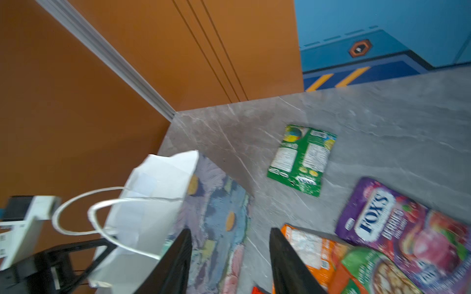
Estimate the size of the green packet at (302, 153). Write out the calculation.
Physical span ~ 15.7 cm
Opposite edges: (292, 187), (311, 128)
Span in the image = sqrt((311 - 292)**2 + (187 - 128)**2) = 62 px
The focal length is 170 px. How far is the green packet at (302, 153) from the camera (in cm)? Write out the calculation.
Depth = focal length * physical span / span in the image = 170 * 15.7 / 62 = 43.0 cm
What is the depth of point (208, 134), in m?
0.658
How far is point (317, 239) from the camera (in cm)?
33.9
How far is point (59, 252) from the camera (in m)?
0.223
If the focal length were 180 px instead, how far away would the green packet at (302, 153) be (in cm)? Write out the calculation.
Depth = focal length * physical span / span in the image = 180 * 15.7 / 62 = 45.6 cm
